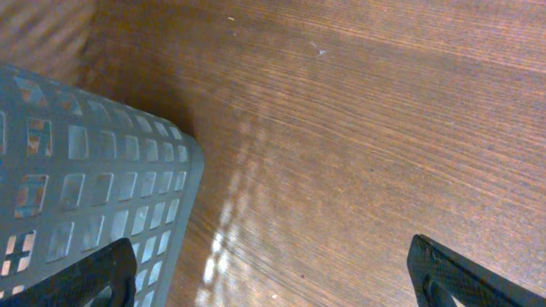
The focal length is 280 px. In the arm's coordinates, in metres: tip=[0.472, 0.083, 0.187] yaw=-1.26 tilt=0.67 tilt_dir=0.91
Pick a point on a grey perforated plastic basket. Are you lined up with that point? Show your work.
Grey perforated plastic basket: pixel (101, 163)
Going straight down, the gripper lands at: (353, 204)
Gap right in the picture: about -0.153 m
Gap up in the picture: about 0.034 m
Picture right, in the arm's axes = (cos(yaw), sin(yaw)) = (cos(-1.26), sin(-1.26)) = (0.306, -0.952)
Picture up, in the arm's axes = (-sin(yaw), cos(yaw)) = (0.952, 0.306)
Move = gap right * picture right + gap up * picture up = -0.153 * (0.306, -0.952) + 0.034 * (0.952, 0.306) = (-0.014, 0.156) m
New position = tip + move = (0.472, 0.083) + (-0.014, 0.156) = (0.458, 0.239) m
Length of the move = sqrt((-0.014)^2 + 0.156^2) = 0.157 m
Lined up (within 0.02 m)? 0.157 >= 0.02, so no
